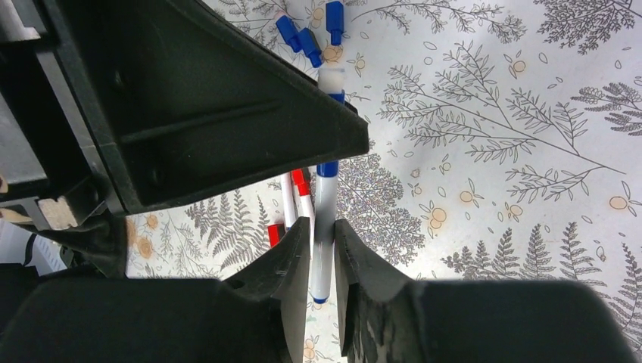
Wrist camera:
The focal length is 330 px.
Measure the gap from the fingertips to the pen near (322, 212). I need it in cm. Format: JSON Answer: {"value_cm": 1.2}
